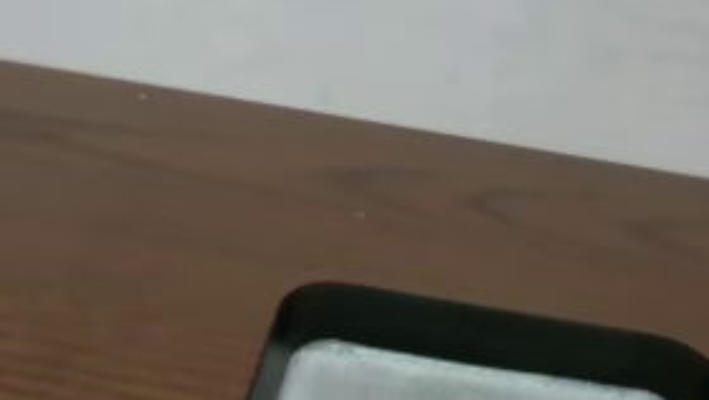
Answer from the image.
How far is it from the spot at pixel <601, 305> over to the spot at pixel <370, 153>, in mm? Answer in JSON.
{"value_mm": 192}
Please tell me the depth of the spot at pixel <370, 153> as seen from the camera. Answer in mm. Answer in JSON.
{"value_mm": 546}
Depth reading at the spot at pixel <533, 26>, in mm? Answer in JSON.
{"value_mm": 542}
Please tell me the depth of the spot at pixel <183, 8> as seen from the camera. Answer in mm. Answer in JSON.
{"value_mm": 552}
